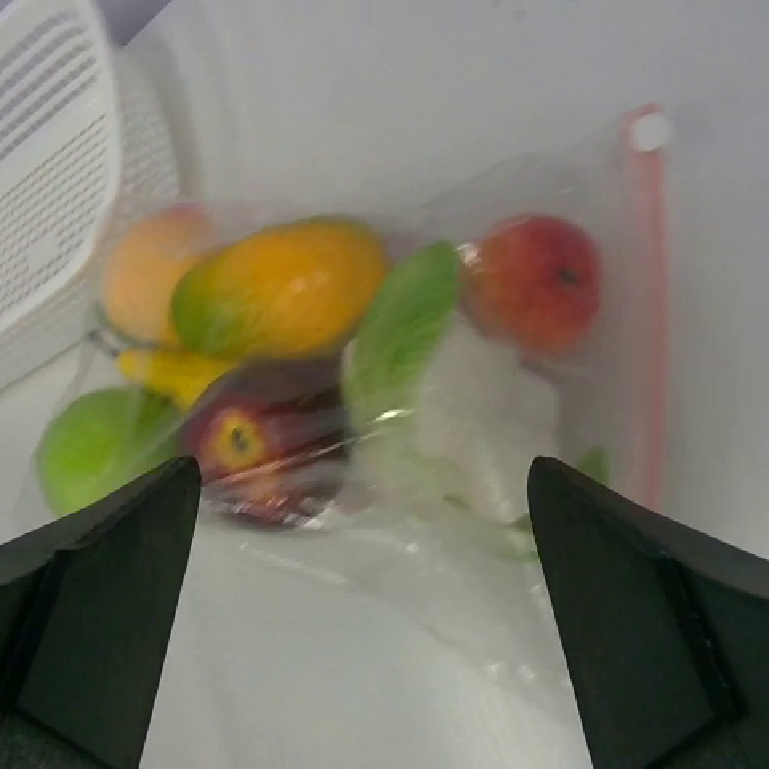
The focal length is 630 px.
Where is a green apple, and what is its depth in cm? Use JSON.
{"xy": [114, 433], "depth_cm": 30.3}
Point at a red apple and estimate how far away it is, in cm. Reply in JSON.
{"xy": [534, 271], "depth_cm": 26.5}
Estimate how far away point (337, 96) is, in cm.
40.7
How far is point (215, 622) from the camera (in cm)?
38.6
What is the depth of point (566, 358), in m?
0.296
